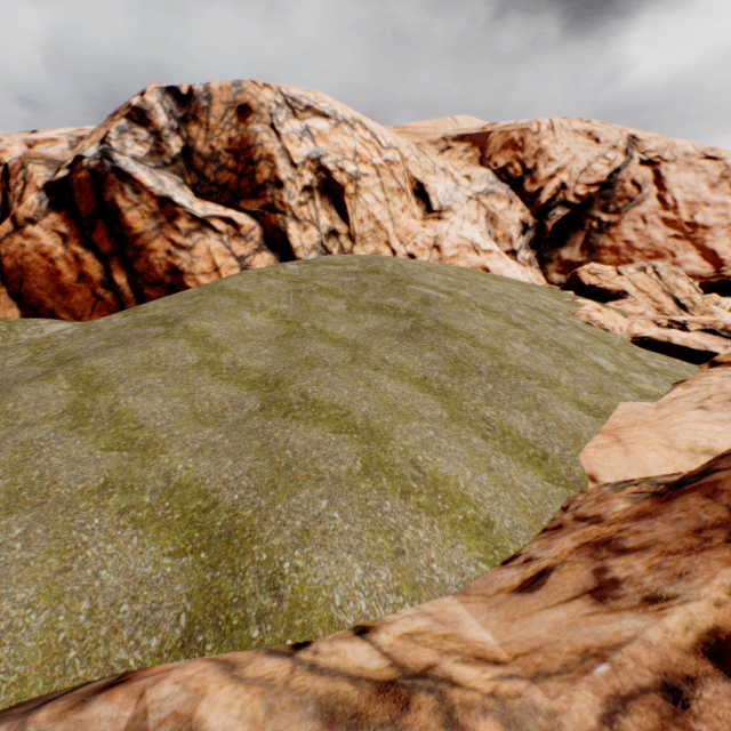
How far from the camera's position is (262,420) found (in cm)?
759

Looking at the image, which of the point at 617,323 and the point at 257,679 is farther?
the point at 617,323

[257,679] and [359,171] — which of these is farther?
[359,171]

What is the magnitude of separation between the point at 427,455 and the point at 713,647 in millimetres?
4762

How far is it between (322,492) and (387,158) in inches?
1011

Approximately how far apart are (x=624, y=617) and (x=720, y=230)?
4352 cm

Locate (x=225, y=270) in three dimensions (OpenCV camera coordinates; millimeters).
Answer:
(-7704, -5251, 20125)

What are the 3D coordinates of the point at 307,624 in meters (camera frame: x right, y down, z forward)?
(-0.60, 2.71, 3.83)

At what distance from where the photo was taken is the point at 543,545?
5.04 meters

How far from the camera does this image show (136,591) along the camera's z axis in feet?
14.6

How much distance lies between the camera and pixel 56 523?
5215mm

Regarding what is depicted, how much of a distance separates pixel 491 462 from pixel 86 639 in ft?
21.5

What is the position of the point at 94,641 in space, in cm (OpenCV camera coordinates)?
(-296, 301, 399)

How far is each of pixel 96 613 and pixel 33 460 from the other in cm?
381

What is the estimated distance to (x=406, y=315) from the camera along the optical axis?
13.4 meters

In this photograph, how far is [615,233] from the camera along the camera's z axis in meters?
33.4

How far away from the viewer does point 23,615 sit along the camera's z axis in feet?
13.5

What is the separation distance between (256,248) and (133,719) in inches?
812

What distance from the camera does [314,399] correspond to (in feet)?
27.0

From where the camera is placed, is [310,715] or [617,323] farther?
[617,323]

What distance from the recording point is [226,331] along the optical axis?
11953 millimetres

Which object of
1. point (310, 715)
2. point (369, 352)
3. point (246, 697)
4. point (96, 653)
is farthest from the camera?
point (369, 352)

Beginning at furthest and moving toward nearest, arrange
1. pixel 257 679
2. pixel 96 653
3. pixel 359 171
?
pixel 359 171, pixel 96 653, pixel 257 679
